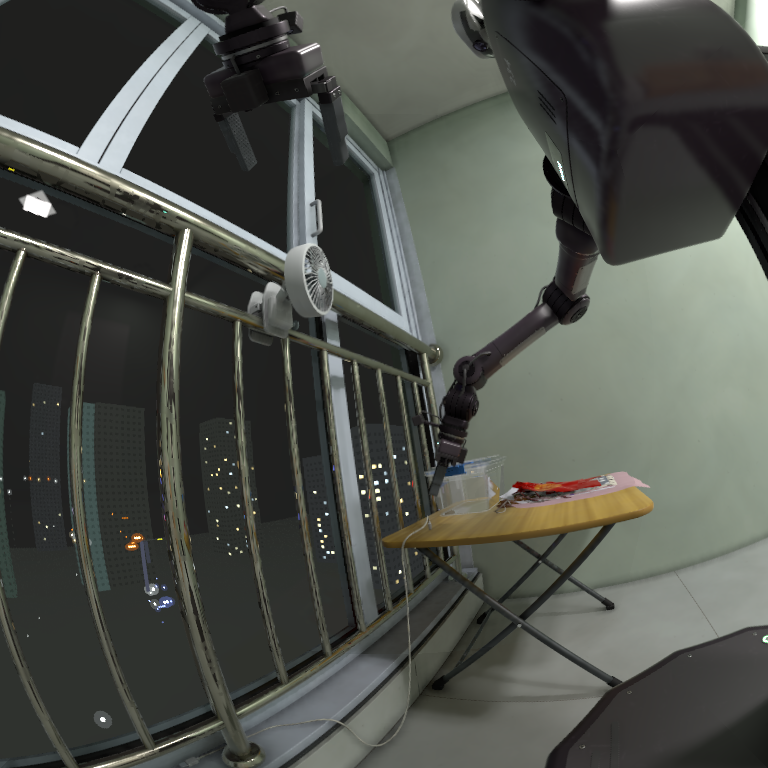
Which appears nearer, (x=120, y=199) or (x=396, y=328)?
(x=120, y=199)

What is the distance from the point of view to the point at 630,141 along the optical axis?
13.8 cm

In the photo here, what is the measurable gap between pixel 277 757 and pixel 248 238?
1.06m

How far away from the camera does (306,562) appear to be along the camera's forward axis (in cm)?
58.2

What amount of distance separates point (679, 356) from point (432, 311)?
1092mm

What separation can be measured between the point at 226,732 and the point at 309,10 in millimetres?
2374

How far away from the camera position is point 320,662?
506 mm

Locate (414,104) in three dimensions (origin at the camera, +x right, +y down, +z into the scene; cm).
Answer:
(18.2, -166.9, 157.8)

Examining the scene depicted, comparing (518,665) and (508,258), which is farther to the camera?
(508,258)

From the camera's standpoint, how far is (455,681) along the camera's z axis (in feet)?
2.22

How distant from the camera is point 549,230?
1.30m

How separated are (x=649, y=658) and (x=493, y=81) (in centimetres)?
263.9

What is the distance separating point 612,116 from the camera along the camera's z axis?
131mm

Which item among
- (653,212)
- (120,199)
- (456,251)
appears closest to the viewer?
(653,212)

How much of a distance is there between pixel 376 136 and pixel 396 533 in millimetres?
2065

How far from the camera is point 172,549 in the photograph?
0.37 m

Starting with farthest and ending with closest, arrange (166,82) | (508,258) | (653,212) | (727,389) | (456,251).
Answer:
(456,251) → (508,258) → (727,389) → (166,82) → (653,212)

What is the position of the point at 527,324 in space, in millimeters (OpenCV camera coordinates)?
(316, -131, 706)

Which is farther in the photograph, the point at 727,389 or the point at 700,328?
the point at 700,328

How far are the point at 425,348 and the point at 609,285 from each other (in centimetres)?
81.8

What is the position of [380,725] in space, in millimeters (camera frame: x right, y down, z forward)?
(-8, 747, 488)

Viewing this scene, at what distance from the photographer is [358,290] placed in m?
1.18

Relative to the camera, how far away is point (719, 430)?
847mm
